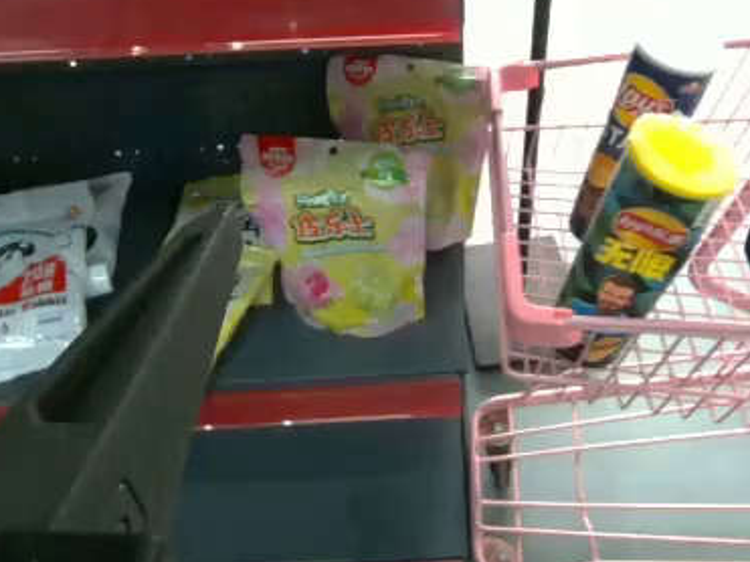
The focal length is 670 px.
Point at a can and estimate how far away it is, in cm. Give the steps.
Location: (674, 180)
Edge pixels: (601, 203), (695, 244)
Span in the image = √((695 − 601)² + (244 − 203)²) = 103 px
True span ≈ 6.4 cm
Depth = focal length × true span / span in the image = 670 × 6.4 / 103 = 41.6 cm
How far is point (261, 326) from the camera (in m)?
0.68
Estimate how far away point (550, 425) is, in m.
1.14
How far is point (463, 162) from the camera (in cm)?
69.6
